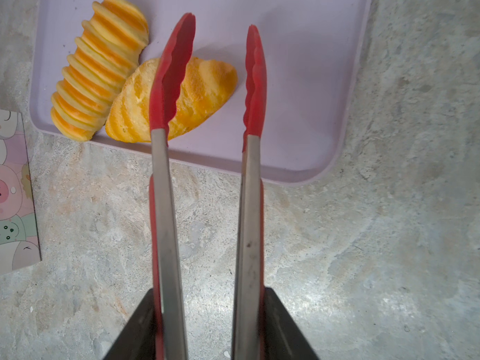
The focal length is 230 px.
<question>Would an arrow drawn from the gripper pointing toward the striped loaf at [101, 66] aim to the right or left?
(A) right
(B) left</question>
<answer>(B)</answer>
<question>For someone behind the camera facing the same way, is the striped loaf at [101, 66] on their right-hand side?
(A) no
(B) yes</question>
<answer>(A)</answer>
